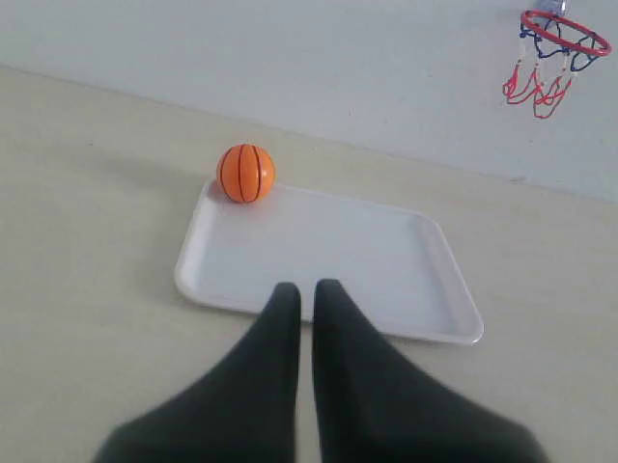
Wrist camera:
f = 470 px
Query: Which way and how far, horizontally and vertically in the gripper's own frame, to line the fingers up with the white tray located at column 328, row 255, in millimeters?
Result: 19 millimeters to the right, then 128 millimeters down
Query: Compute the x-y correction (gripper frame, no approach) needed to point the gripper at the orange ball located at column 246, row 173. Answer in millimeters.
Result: 62 millimeters to the left, then 59 millimeters down
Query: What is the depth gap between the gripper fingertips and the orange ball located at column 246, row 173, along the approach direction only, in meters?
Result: 0.353 meters
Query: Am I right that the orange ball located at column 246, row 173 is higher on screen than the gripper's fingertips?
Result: yes
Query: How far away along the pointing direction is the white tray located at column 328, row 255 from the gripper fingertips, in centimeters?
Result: 30.9 centimeters
